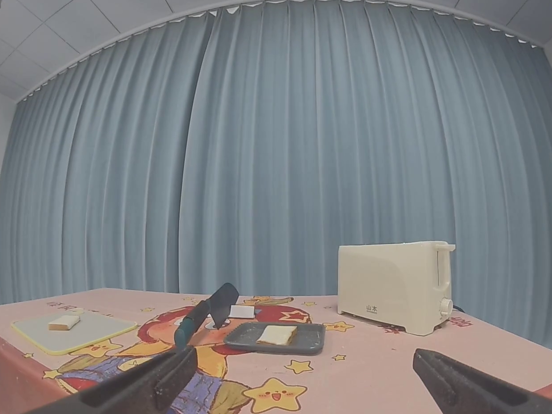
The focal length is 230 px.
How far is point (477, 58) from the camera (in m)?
1.251
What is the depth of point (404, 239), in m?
1.223
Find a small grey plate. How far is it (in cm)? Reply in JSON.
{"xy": [308, 341], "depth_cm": 34.7}
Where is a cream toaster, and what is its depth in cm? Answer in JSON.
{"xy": [397, 284], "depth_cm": 39.2}
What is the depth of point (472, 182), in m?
1.222
